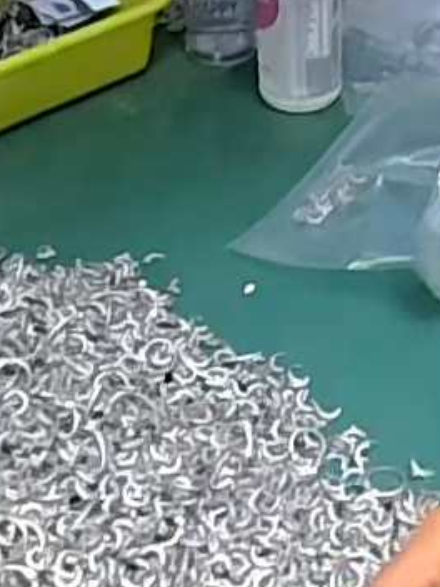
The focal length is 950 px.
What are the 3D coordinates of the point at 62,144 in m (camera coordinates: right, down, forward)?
(-0.125, -0.118, 0.753)

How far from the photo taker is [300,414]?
1.724 feet

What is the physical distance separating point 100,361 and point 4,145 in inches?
10.70

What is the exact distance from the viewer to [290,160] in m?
0.719

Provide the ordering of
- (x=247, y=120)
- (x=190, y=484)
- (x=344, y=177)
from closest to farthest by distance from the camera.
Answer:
(x=190, y=484)
(x=344, y=177)
(x=247, y=120)

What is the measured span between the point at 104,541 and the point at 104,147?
38.3cm

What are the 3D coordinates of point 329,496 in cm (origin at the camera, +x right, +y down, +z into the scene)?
(5.6, 10.3, 48.5)

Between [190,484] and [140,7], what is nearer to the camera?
[190,484]

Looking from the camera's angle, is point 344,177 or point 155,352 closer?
point 155,352

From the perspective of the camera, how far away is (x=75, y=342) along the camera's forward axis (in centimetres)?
55.4

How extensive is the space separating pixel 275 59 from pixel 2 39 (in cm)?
26.3

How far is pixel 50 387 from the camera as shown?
1.722 ft

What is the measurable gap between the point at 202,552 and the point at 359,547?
7.6 cm

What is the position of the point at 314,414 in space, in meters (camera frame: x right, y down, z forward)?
(0.052, 0.067, 0.526)

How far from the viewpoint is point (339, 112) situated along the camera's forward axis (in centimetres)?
75.6

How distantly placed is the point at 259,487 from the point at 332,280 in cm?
15.8

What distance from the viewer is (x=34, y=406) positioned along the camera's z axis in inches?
19.93

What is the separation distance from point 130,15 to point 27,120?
0.383ft

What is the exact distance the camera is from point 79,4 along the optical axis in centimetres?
82.6

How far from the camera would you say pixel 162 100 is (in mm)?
781

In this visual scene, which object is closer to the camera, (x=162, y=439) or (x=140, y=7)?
(x=162, y=439)

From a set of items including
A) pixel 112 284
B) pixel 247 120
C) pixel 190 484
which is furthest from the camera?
pixel 247 120

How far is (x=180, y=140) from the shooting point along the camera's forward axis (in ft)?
2.459
